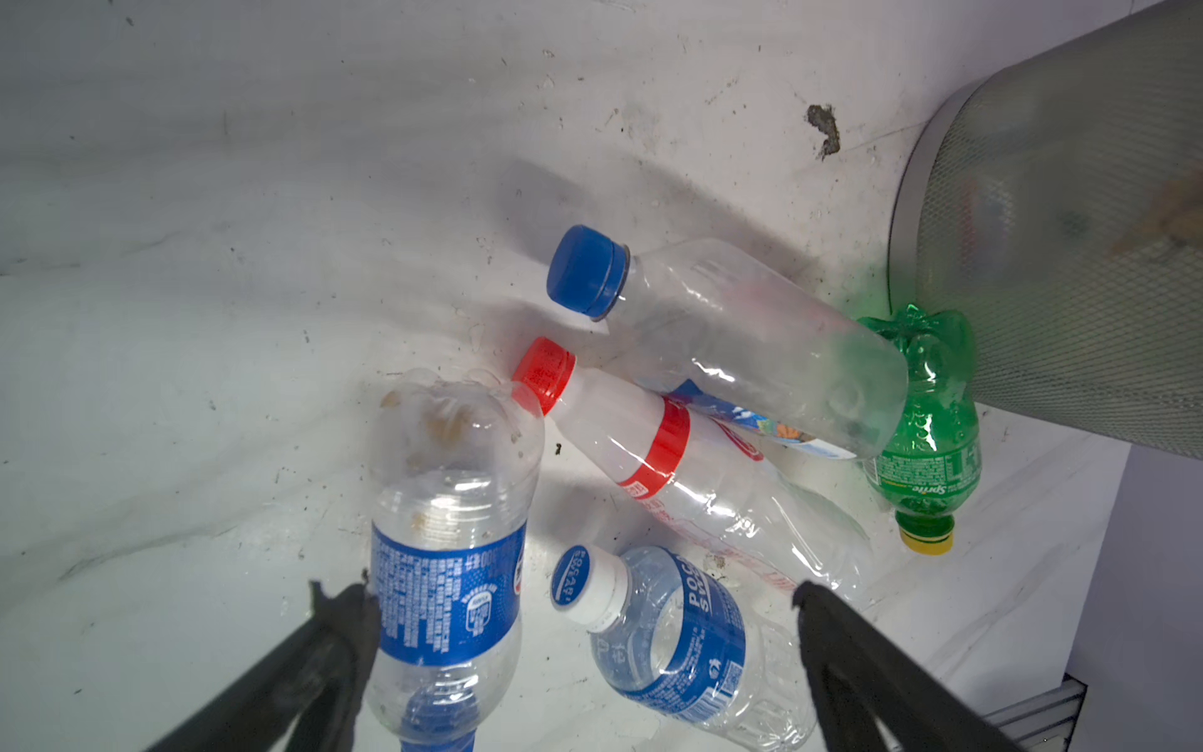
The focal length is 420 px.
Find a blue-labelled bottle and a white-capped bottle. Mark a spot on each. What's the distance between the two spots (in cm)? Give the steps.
Blue-labelled bottle: at (448, 521), depth ≈ 13.6 cm
White-capped bottle: at (677, 638), depth ≈ 18.6 cm
Offset in the image plane ≈ 10.6 cm
Depth offset = 18.6 - 13.6 = 5.0 cm
Straight-line distance = √(offset in the image plane² + depth offset²) = √(10.6² + 5.0²) = 11.7 cm
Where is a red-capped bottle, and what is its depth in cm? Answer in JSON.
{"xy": [650, 449], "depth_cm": 18.1}
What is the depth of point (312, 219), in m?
0.156
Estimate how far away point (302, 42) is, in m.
0.147
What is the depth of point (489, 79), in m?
0.170
